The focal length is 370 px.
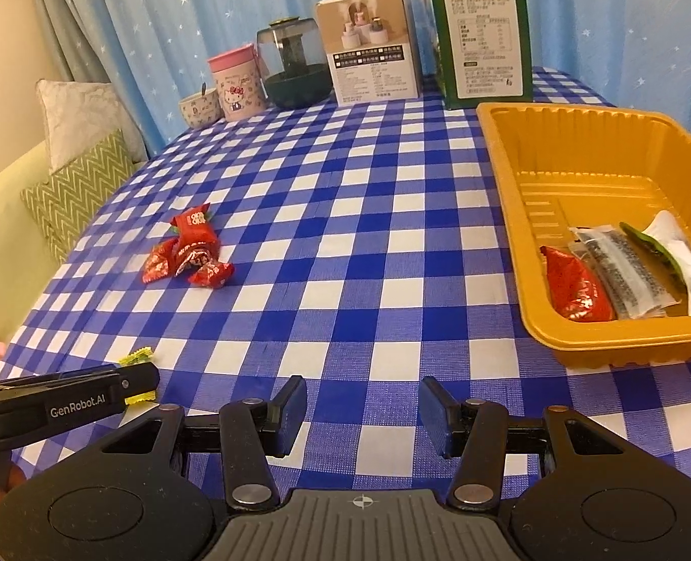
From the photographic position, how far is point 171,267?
326 millimetres

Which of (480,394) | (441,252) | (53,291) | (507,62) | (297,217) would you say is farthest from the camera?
(507,62)

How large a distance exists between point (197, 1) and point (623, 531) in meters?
1.203

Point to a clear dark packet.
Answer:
[622, 273]

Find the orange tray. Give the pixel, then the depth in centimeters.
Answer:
(611,146), 28.0 centimeters

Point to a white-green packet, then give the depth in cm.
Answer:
(688, 262), 17.1 cm

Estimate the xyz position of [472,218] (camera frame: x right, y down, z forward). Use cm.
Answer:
(10.1, -5.0, 28.8)

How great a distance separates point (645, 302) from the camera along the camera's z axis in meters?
0.168

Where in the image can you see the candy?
(135, 357)

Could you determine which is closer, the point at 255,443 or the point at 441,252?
the point at 255,443

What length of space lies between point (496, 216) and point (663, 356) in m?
0.170

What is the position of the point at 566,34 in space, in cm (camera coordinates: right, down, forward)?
(45.0, -52.1, 56.5)

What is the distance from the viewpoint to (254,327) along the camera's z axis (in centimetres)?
25.4

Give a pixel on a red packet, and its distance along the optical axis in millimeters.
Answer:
(577, 284), 173 millimeters

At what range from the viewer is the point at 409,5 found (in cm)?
45.9

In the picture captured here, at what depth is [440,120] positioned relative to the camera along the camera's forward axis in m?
0.441

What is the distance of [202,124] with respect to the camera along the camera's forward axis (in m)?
0.682

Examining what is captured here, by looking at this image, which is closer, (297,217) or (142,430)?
(142,430)

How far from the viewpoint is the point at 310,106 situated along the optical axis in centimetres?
61.0

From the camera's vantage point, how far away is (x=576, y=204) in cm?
27.4

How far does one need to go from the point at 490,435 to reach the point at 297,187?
0.349m

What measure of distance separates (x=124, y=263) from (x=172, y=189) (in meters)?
0.150
